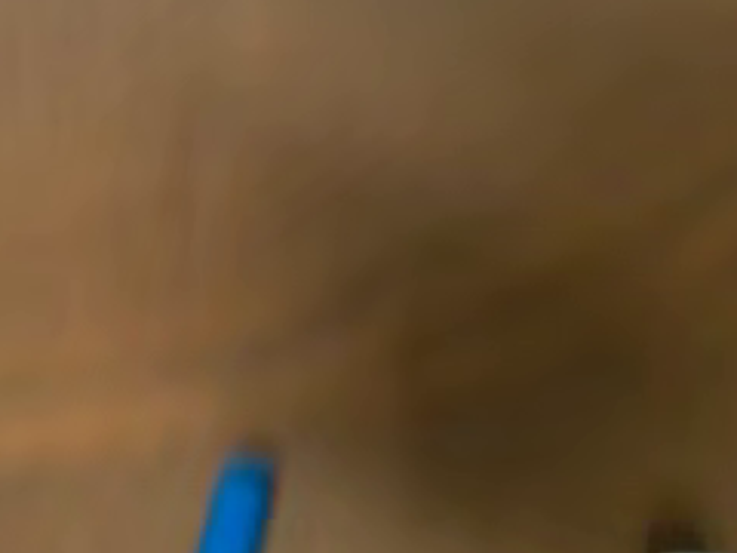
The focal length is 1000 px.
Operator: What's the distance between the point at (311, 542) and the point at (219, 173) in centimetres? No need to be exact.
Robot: Approximately 11 centimeters
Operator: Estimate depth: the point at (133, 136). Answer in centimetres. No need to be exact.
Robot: Approximately 31 centimeters
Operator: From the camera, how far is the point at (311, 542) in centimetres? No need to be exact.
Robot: Approximately 25 centimeters
